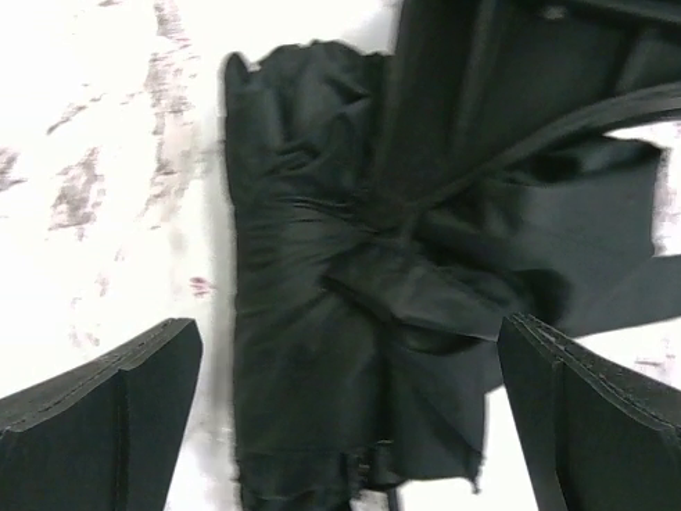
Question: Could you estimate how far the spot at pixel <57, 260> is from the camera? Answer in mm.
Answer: 183

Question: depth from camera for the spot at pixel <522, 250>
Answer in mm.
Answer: 147

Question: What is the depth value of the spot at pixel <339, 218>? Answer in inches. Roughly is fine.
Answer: 7

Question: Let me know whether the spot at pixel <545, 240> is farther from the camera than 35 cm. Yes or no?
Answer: No.

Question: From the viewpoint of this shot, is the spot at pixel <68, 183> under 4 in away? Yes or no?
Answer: No.

